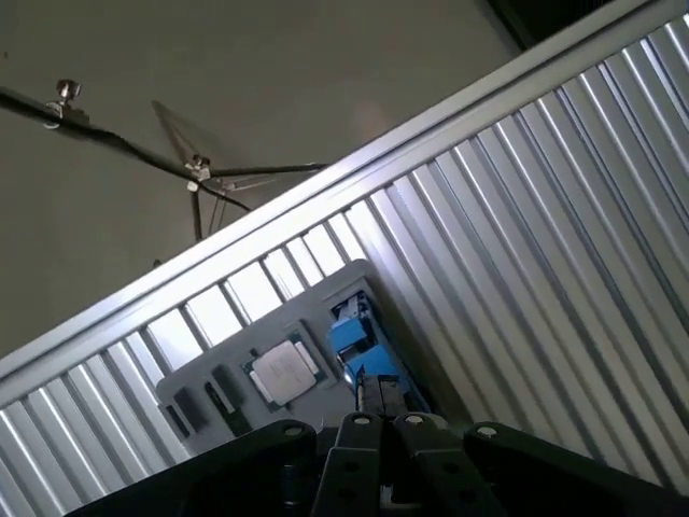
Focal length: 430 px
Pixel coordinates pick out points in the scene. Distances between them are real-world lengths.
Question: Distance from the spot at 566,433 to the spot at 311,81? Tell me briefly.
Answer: Just about 106.9 centimeters.

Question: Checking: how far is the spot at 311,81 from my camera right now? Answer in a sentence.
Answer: It's roughly 116.1 centimeters from the lens.

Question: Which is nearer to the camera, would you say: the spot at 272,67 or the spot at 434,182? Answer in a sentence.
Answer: The spot at 434,182 is closest.

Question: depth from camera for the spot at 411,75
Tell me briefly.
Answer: Close to 115.1 centimeters.

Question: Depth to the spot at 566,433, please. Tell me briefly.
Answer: About 34.9 centimeters.

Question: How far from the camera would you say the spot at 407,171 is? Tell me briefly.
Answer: Maybe 35.2 centimeters.

